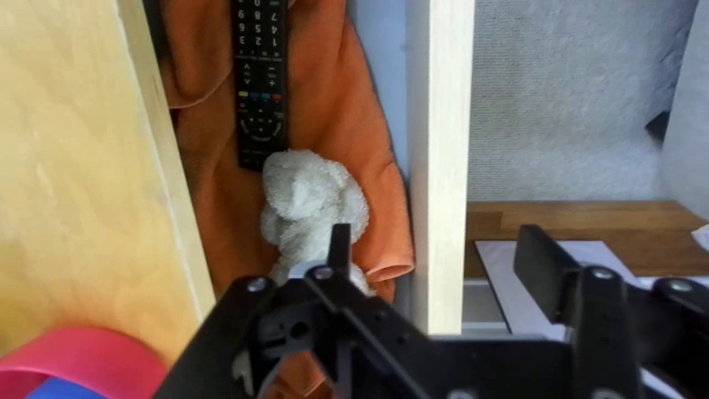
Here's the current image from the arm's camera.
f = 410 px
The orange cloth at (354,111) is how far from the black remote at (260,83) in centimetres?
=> 9.3 cm
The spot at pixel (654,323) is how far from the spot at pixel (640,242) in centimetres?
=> 118.8 cm
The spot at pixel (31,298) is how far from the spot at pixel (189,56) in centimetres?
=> 23.5 cm
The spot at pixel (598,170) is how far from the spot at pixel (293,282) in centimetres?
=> 114.6 cm
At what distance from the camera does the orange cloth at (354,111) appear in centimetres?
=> 40.1 cm
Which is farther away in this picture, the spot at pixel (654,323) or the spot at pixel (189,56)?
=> the spot at pixel (189,56)
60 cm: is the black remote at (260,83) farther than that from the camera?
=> no
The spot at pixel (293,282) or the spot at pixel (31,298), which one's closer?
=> the spot at pixel (293,282)
